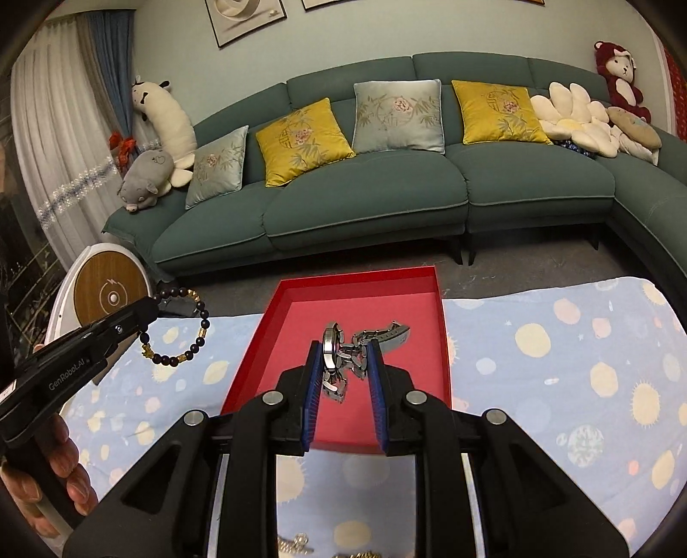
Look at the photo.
Tell me if the spot at pixel <243, 281> is beyond 60 cm from the camera.
a: Yes
b: No
a

I wonder if the spot at pixel <244, 178> is further away from the camera than the spot at pixel <379, 281>.
a: Yes
b: No
a

From the camera's point of view, is the spot at pixel <455, 146> more than 200 cm away?
a: Yes
b: No
b

